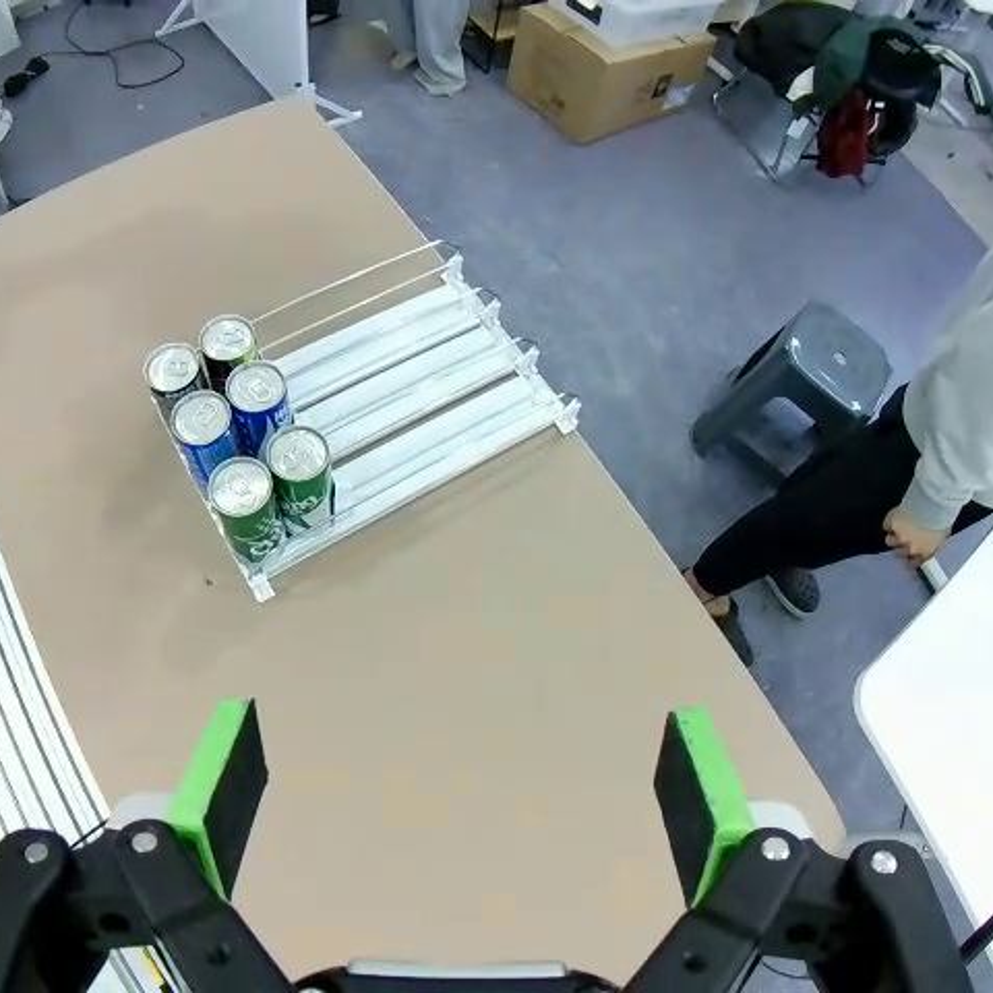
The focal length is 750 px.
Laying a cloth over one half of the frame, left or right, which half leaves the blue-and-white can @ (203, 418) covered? left
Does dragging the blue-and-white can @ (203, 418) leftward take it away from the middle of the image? yes
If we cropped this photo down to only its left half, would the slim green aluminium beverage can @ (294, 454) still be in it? yes
